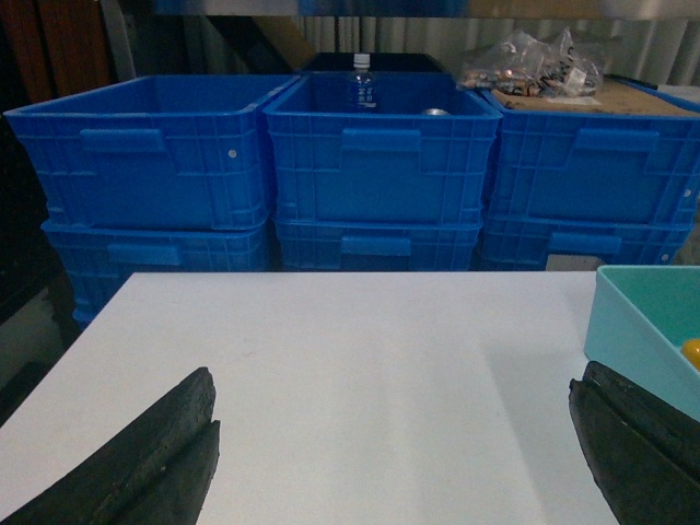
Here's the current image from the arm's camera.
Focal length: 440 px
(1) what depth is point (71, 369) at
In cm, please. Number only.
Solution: 46.1
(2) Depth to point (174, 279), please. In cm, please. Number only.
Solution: 61.1
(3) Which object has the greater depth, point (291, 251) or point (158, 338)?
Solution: point (291, 251)
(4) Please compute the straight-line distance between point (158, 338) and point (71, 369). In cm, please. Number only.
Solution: 8.8
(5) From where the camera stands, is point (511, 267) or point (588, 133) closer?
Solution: point (588, 133)
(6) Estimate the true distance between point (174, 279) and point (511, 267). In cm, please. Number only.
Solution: 51.8
